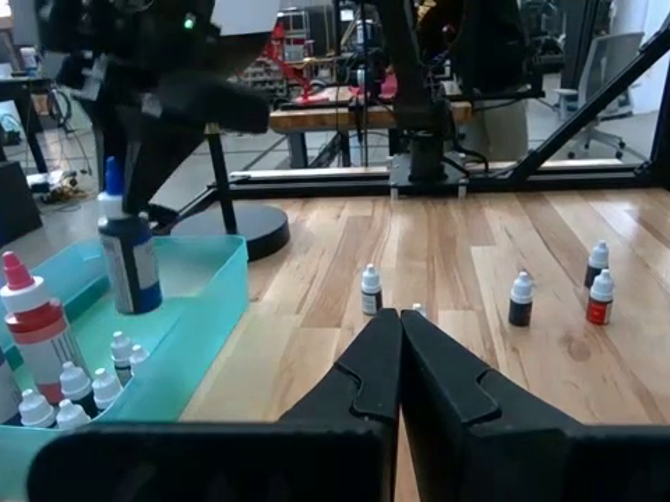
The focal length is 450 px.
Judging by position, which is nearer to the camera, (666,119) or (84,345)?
(84,345)

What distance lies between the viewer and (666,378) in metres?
0.312

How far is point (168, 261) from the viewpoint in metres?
0.489

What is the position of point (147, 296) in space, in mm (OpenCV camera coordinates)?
(-143, 35, 353)

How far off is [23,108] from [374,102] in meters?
3.255

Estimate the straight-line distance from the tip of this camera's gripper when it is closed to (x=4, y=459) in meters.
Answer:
0.261

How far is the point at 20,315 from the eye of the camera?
1.053 ft

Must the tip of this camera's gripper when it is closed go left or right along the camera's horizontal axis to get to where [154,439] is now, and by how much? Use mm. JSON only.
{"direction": "left", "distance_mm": 31}

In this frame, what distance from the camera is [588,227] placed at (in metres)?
0.560

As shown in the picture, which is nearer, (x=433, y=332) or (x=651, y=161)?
(x=433, y=332)

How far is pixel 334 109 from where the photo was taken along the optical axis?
1840mm

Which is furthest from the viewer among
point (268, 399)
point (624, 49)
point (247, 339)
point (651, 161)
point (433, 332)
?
point (624, 49)

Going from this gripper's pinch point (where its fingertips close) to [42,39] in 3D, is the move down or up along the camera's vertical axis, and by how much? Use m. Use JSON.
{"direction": "up", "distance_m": 0.141}

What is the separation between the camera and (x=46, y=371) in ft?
1.099

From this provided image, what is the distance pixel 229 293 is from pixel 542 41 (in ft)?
5.639

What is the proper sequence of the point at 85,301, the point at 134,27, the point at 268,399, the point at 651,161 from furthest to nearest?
1. the point at 651,161
2. the point at 85,301
3. the point at 268,399
4. the point at 134,27

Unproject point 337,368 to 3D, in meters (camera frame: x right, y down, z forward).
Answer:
(0.000, 0.019, 0.074)

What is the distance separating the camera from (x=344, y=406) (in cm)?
6.1

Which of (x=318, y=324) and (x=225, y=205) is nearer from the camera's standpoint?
(x=318, y=324)

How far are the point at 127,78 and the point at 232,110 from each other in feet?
0.265

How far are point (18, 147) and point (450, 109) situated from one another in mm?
4302

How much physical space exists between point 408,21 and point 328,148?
157.7 cm

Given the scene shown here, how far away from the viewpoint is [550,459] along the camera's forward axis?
0.038m

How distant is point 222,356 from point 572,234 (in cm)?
43.7

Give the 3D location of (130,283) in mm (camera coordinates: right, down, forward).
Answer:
(-151, 24, 345)

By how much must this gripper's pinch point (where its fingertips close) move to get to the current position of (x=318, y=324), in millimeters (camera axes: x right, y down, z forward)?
(-31, 48, 314)

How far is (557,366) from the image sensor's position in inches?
13.21
